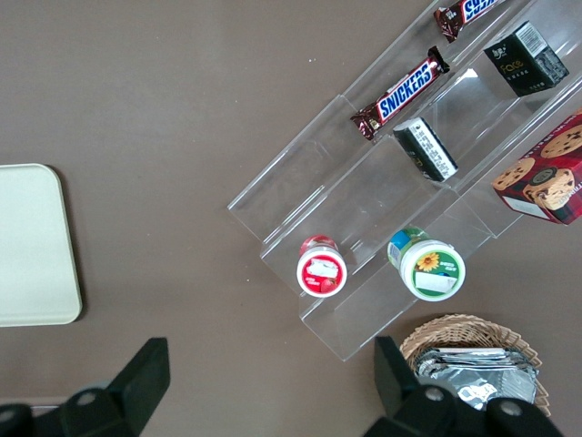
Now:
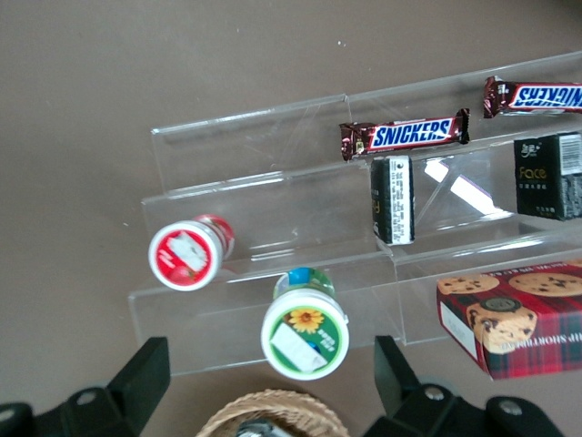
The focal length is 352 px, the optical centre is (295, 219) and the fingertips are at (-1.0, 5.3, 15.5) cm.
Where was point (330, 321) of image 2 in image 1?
[443, 254]
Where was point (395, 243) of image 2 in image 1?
[446, 178]
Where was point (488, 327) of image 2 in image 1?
[543, 196]
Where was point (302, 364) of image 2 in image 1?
[442, 288]
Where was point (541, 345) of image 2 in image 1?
out of view
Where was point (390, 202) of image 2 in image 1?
[426, 154]
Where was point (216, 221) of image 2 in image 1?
[318, 239]
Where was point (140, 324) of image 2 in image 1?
[316, 332]
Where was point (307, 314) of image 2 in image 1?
[427, 258]
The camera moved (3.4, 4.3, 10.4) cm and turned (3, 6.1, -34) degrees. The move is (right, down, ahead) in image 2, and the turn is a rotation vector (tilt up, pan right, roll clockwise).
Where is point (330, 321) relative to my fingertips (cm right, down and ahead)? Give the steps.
Same point in image 1: (443, 254)
Lens distortion: small
Corrected for the turn = (443, 254) rotated by (-3, -6.1, 34) degrees = (356, 335)
Parallax in x = 356 - 330 = 26 px
Pixels from centre = 356 - 295 = 61 px
Depth = (focal length * move right - pixels from centre * move ahead) / parallax = (352 * 3.4 - 61 * 10.4) / 26 = (1196.8 - 634.4) / 26 = 562.4 / 26 = 21.6 cm
Right of the camera = (x - centre x) * depth / focal length = (330 - 295) * 21.6 / 352 = 2.1 cm
Down from the camera = (y - centre y) * depth / focal length = (321 - 219) * 21.6 / 352 = 6.3 cm
From the fingertips = (right, down, depth) - fingertips = (2.1, 6.3, 21.6) - (-1.0, 5.3, 15.5) = (3.1, 1.0, 6.1) cm
Would closing now pinch that exact spot? no
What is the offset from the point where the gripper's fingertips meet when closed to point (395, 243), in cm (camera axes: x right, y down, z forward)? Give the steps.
Same point in image 1: (446, 178)
Lens distortion: small
Corrected for the turn = (446, 178) rotated by (-3, -6.1, 34) degrees = (398, 274)
Parallax in y = 274 - 243 = 31 px
Pixels from centre = 274 - 219 = 55 px
Depth = (focal length * move down - pixels from centre * move ahead) / parallax = (352 * 4.3 - 55 * 10.4) / 31 = (1513.6 - 572) / 31 = 941.6 / 31 = 30.4 cm
Right of the camera = (x - centre x) * depth / focal length = (395 - 295) * 30.4 / 352 = 8.6 cm
Down from the camera = (y - centre y) * depth / focal length = (243 - 219) * 30.4 / 352 = 2.1 cm
From the fingertips = (right, down, depth) - fingertips = (8.6, 2.1, 30.4) - (-1.0, 5.3, 15.5) = (9.6, -3.2, 14.9) cm
Would closing now pinch that exact spot? no
